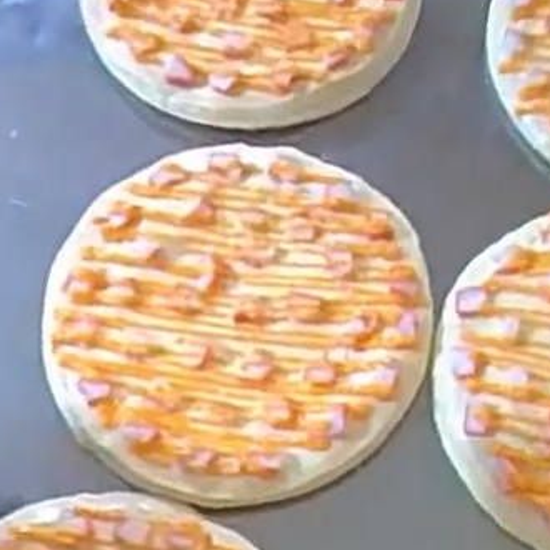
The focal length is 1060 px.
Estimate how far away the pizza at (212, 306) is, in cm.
56.2
